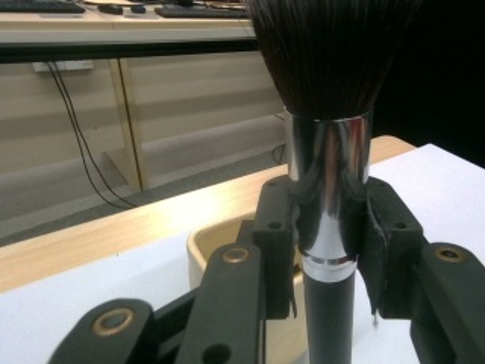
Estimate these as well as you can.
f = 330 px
If the chrome ferrule were pushed to the left in the image, would it end up nearer the photo's centre?
=> yes
For a narrow frame that holds only half the photo, left or right, which half should go in so the chrome ferrule is included?
=> right
